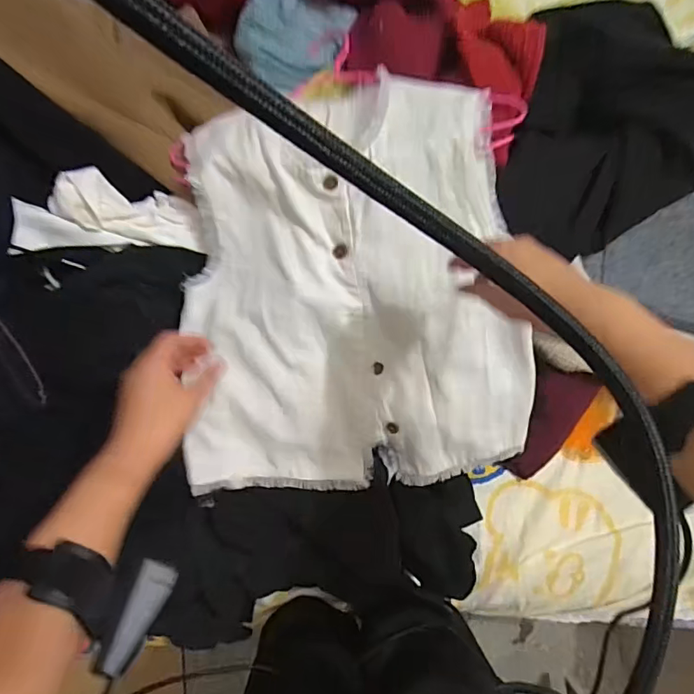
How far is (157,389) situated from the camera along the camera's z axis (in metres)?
0.414

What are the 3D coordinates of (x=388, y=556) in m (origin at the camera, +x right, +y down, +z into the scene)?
(0.057, 0.292, 0.710)

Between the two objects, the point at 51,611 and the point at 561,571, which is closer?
the point at 51,611

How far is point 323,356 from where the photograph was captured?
0.649 m

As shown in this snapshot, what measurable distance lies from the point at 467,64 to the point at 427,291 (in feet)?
0.911

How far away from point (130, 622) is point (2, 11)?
652mm

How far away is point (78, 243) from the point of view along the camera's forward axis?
2.093 feet

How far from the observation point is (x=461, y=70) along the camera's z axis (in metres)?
0.623

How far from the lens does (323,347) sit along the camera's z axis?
2.112 feet

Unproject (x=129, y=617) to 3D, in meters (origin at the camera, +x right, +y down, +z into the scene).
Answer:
(-0.142, 0.176, 0.331)

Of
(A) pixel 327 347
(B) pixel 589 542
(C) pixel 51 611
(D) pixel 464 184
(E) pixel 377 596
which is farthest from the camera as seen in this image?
(B) pixel 589 542

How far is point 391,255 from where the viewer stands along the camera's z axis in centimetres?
61.0

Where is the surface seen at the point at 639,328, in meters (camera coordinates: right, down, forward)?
(0.187, -0.012, 0.325)

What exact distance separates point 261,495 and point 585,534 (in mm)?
501

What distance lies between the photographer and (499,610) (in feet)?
2.554

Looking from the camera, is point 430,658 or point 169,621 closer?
point 430,658

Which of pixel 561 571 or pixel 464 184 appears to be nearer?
pixel 464 184

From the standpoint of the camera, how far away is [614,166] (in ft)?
1.963

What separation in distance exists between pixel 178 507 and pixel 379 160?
1.875ft

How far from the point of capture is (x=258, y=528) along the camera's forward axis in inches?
27.55

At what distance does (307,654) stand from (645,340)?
601mm

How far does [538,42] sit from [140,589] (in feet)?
2.239

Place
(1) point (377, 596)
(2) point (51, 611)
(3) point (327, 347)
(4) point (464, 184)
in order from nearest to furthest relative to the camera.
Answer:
(2) point (51, 611) < (4) point (464, 184) < (3) point (327, 347) < (1) point (377, 596)
